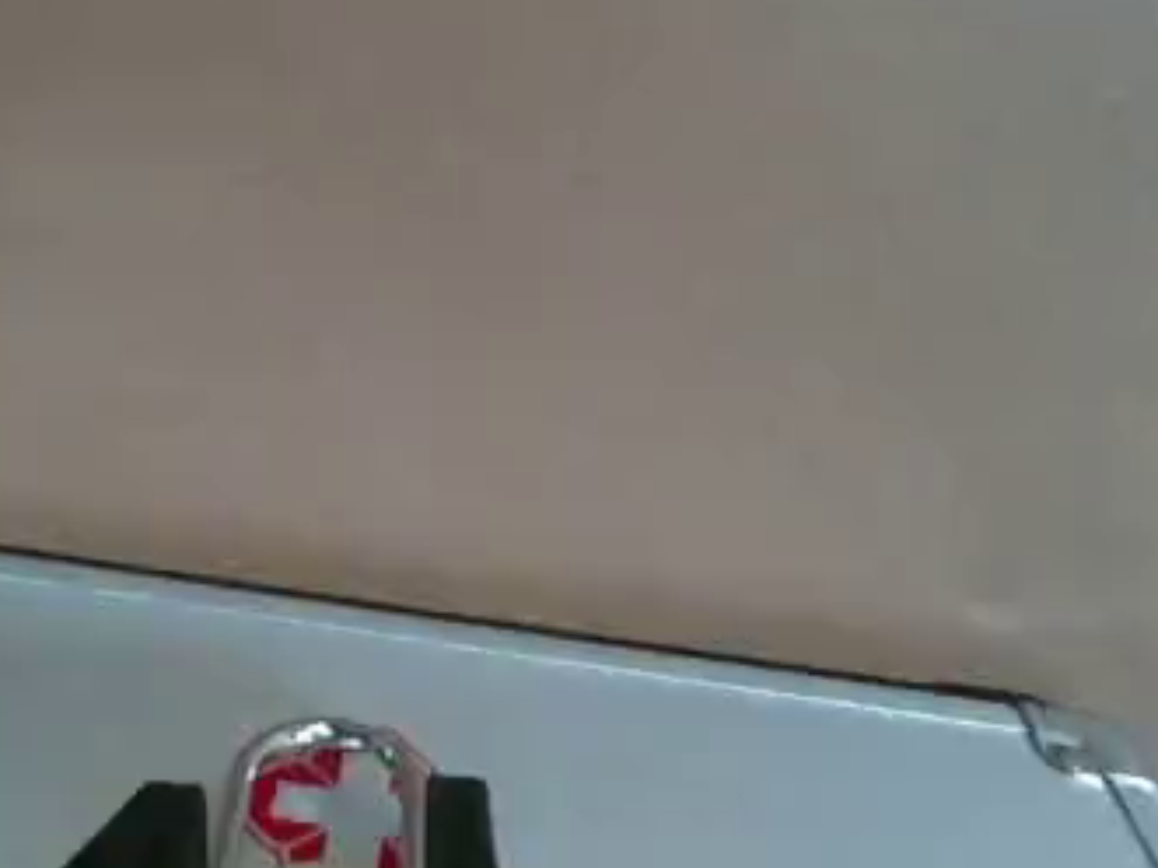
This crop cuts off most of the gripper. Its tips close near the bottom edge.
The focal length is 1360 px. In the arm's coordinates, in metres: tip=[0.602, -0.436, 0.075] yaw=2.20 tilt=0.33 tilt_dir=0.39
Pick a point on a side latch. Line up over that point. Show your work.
Side latch: at (313, 813)
Spot straight below the gripper: (308, 848)
Offset right in the picture ≈ -0.001 m
Offset up in the picture ≈ -0.005 m, after correcting for the viewing angle (in raw pixels, the point is above the landing spot)
Picture right, in the arm's axes = (cos(yaw), sin(yaw)) = (cos(2.20), sin(2.20)) = (-0.589, 0.808)
Picture up, in the arm's axes = (-sin(yaw), cos(yaw)) = (-0.808, -0.589)
Move = offset right × picture right + offset up × picture up = -0.001 × (-0.589, 0.808) + (-0.005) × (-0.808, -0.589) = (0.005, 0.002) m
New position = tip + move = (0.602, -0.436) + (0.005, 0.002) = (0.607, -0.434) m
Distance to move = √(0.005² + 0.002²) = 0.005 m
Already lined up (within 0.02 m)? 0.005 < 0.02, so yes
